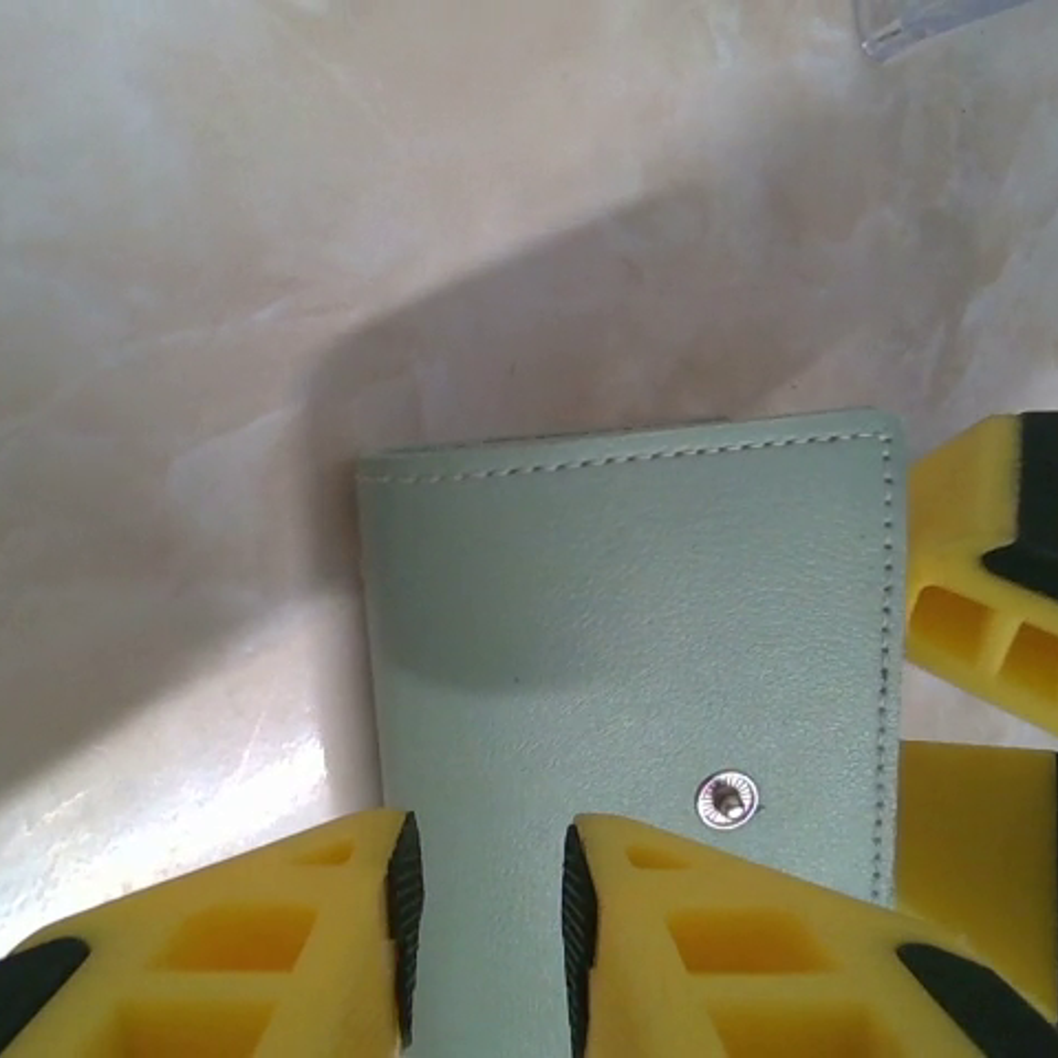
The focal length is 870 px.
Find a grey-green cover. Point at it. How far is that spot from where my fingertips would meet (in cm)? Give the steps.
Where the fingertips would meet: pixel (493, 853), depth ≈ 9.4 cm
Grey-green cover: pixel (616, 618), depth ≈ 10.6 cm
Ahead = object depth − fingertip depth = 10.6 − 9.4 = 1.2 cm
Right of the fingertips ≈ 1.5 cm
Down from the fingertips ≈ -2.4 cm
Distance = √(ahead² + right² + down²) = √(1.2² + 1.5² + (-2.4)²) = 3.1 cm
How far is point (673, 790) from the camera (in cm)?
11.1
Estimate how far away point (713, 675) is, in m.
0.109
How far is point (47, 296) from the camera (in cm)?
9.6
